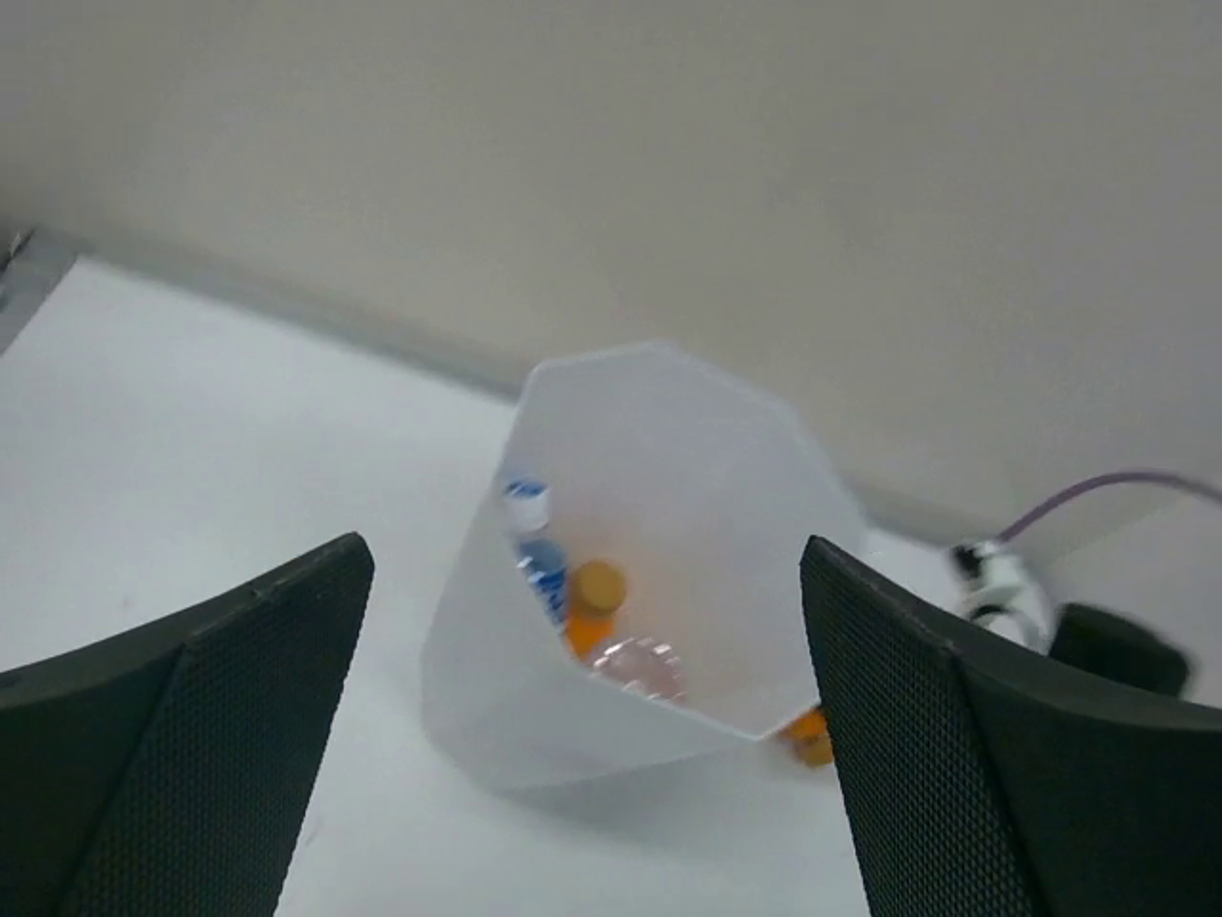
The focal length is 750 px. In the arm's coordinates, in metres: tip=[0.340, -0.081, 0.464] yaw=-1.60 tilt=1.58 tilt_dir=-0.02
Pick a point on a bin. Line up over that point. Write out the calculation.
Bin: pixel (497, 707)
Spot straight below the gripper: (302, 908)
Offset right in the picture: about 0.056 m
Offset up in the picture: about 0.070 m
Picture right, in the arm's axes = (cos(yaw), sin(yaw)) = (cos(-1.60), sin(-1.60)) = (-0.029, -1.000)
Picture up, in the arm's axes = (-sin(yaw), cos(yaw)) = (1.000, -0.029)
Move = offset right * picture right + offset up * picture up = 0.056 * (-0.029, -1.000) + 0.070 * (1.000, -0.029) = (0.068, -0.058) m
Goal = tip + move = (0.340, -0.081) + (0.068, -0.058) = (0.408, -0.139) m
Distance to move = sqrt(0.068^2 + (-0.058)^2) = 0.089 m
Lined up before moving (within 0.02 m)? 0.089 >= 0.02, so no
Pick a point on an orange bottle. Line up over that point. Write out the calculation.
Orange bottle: pixel (590, 604)
Spot straight below the gripper: (302, 908)
Offset right in the picture: about 0.132 m
Offset up in the picture: about 0.180 m
Picture right, in the arm's axes = (cos(yaw), sin(yaw)) = (cos(-1.60), sin(-1.60)) = (-0.029, -1.000)
Picture up, in the arm's axes = (-sin(yaw), cos(yaw)) = (1.000, -0.029)
Move = offset right * picture right + offset up * picture up = 0.132 * (-0.029, -1.000) + 0.180 * (1.000, -0.029) = (0.176, -0.137) m
Goal = tip + move = (0.340, -0.081) + (0.176, -0.137) = (0.516, -0.218) m
Distance to move = sqrt(0.176^2 + (-0.137)^2) = 0.223 m
Lined up before moving (within 0.02 m)? 0.223 >= 0.02, so no
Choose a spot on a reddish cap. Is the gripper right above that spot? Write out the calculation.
Reddish cap: pixel (640, 665)
Spot straight below the gripper: (302, 908)
Offset right in the picture: about 0.179 m
Offset up in the picture: about 0.151 m
Picture right, in the arm's axes = (cos(yaw), sin(yaw)) = (cos(-1.60), sin(-1.60)) = (-0.029, -1.000)
Picture up, in the arm's axes = (-sin(yaw), cos(yaw)) = (1.000, -0.029)
Move = offset right * picture right + offset up * picture up = 0.179 * (-0.029, -1.000) + 0.151 * (1.000, -0.029) = (0.146, -0.183) m
Goal = tip + move = (0.340, -0.081) + (0.146, -0.183) = (0.486, -0.264) m
Distance to move = sqrt(0.146^2 + (-0.183)^2) = 0.234 m
Lined up (within 0.02 m)? 0.234 >= 0.02, so no
